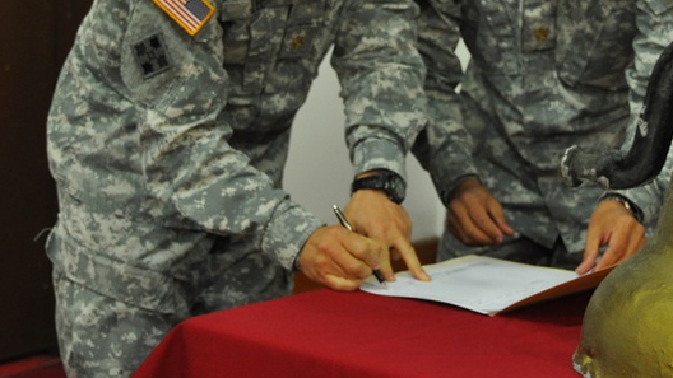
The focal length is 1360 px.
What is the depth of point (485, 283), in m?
1.593
